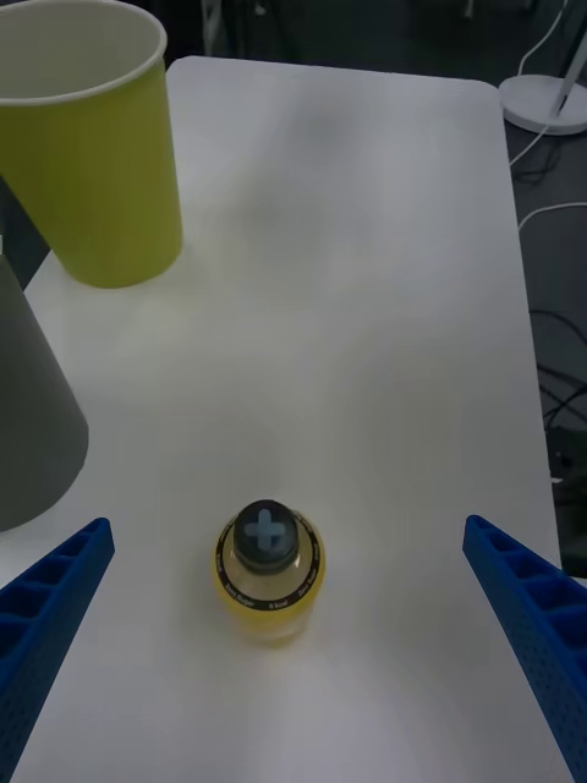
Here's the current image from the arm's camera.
how far between the black cap located at (262, 536) and the bottle located at (269, 569)
(Unit: mm) ~17 mm.
I'm about to grab the black cap. How wide is it (mm)? ~29 mm.
Find the depth of the bottle located at (269, 569). (Unit: mm) ~220 mm.
